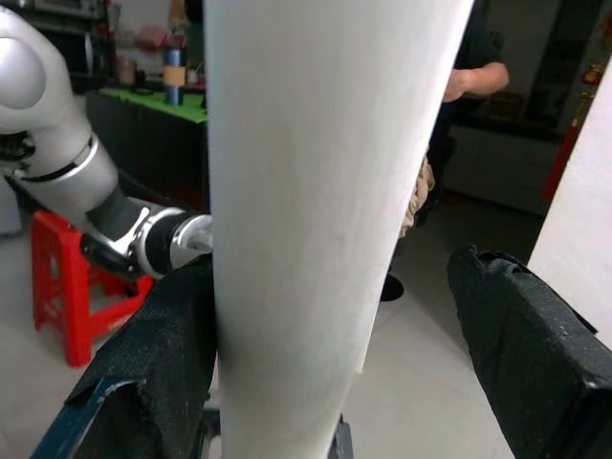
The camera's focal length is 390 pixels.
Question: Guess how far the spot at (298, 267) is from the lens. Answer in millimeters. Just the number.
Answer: 62

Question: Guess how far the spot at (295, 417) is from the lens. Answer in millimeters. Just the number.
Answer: 88

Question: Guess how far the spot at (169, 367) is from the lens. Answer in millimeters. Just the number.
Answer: 64

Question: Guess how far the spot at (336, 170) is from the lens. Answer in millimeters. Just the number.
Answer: 54

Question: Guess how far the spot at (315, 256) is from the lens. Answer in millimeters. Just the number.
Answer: 61

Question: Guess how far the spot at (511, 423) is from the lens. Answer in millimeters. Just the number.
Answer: 73

